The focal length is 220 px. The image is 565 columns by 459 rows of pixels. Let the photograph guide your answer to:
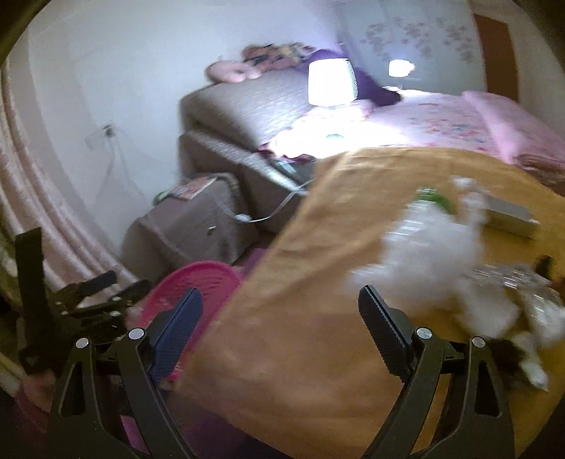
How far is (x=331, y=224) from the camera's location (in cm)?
25.7

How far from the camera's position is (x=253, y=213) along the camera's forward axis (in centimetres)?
116.0

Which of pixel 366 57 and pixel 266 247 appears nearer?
pixel 266 247

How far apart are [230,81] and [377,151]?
3.629 feet

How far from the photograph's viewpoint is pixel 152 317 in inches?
12.34

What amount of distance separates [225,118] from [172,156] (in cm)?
38.2

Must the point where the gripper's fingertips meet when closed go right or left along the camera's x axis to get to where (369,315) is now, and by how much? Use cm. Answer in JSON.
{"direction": "right", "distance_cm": 4.1}

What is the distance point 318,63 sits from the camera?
25.37 inches

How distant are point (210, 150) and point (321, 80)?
2.077ft

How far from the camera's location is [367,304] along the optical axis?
0.320 feet

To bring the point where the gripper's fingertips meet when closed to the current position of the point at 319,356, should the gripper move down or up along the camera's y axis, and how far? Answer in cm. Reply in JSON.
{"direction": "down", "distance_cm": 6.2}

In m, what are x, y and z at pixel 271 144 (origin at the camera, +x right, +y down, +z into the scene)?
(-0.046, -0.408, 0.959)

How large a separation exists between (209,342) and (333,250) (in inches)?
6.20

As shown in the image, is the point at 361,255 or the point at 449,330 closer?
the point at 449,330

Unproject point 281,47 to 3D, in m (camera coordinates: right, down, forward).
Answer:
(0.004, -1.539, 1.334)

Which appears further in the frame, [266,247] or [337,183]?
[266,247]

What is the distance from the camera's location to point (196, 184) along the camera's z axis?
1037mm

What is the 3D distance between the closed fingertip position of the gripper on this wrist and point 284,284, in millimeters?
84

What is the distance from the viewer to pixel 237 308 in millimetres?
204

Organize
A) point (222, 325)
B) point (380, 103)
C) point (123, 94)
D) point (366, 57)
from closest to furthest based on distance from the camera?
point (222, 325) → point (123, 94) → point (380, 103) → point (366, 57)

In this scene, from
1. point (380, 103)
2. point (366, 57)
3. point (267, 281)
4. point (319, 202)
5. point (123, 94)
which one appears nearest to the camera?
point (267, 281)

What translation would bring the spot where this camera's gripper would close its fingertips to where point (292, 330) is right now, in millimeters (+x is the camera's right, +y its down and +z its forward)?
(9, 48, 44)

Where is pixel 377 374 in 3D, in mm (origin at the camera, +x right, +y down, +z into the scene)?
(71, 106, 124)

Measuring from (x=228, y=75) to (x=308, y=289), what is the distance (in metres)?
1.325

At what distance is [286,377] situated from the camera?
0.467 ft

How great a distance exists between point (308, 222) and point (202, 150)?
0.983 m

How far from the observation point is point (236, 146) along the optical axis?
101.2 centimetres
